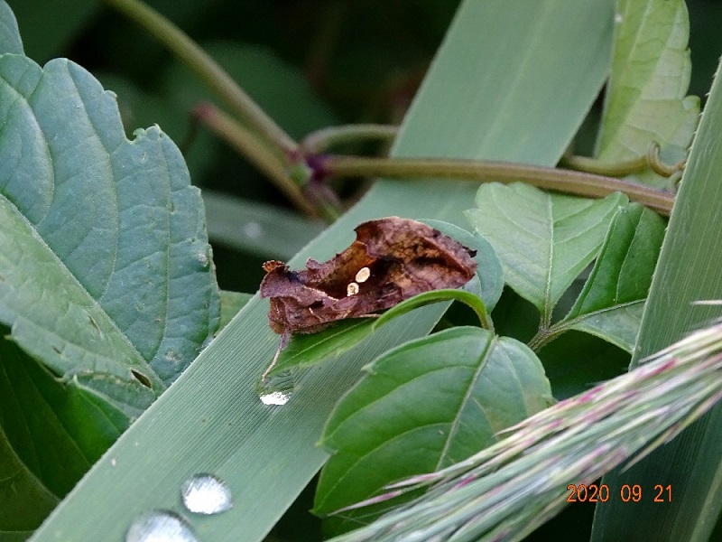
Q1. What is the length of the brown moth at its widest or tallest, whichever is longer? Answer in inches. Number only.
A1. 0.8

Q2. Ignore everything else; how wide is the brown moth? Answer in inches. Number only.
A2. 0.3

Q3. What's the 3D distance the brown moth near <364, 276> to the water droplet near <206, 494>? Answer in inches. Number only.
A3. 0.9

